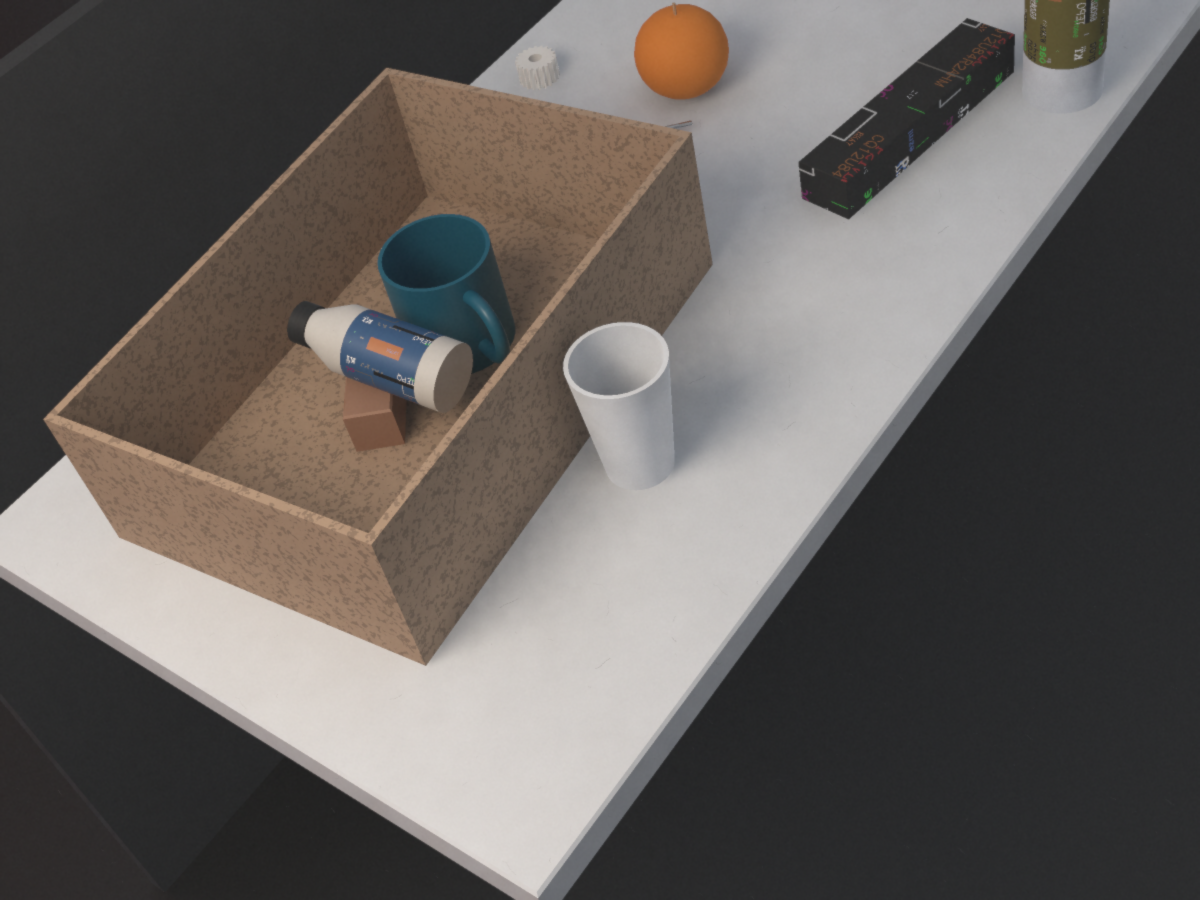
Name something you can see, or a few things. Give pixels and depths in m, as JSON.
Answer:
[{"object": "mug", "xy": [458, 301], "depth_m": 1.071}, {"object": "box", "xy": [906, 118], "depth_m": 1.172}]

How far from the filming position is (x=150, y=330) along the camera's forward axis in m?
1.040

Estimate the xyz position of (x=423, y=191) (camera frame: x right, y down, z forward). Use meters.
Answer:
(-0.140, -0.205, 1.258)

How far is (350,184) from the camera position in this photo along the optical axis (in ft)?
3.860

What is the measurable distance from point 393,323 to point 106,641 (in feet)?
0.931

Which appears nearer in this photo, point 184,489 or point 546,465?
point 184,489

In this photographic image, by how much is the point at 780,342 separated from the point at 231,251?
382 millimetres

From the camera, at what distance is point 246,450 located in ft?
3.636

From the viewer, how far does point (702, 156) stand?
4.075ft

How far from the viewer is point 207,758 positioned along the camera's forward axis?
168.9 cm

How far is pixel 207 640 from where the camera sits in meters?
1.005

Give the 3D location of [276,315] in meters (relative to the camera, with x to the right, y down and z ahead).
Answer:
(-0.234, -0.097, 1.145)

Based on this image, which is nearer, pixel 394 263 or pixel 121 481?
pixel 121 481

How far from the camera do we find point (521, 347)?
95.8 cm

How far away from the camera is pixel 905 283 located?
110.9cm

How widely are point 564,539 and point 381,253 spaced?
24.7cm

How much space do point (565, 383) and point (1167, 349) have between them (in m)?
1.209

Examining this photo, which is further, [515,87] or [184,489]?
[515,87]
